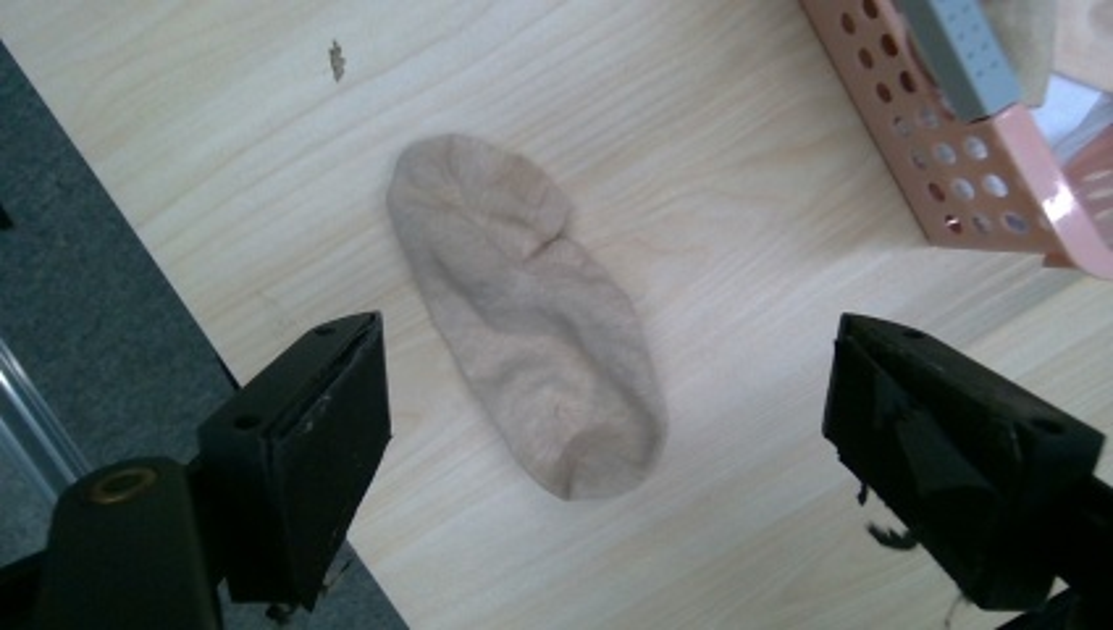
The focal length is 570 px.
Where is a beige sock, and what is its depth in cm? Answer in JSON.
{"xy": [531, 316], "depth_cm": 24.8}
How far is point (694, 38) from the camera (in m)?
0.239
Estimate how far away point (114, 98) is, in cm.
23.4
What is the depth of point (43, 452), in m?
0.870
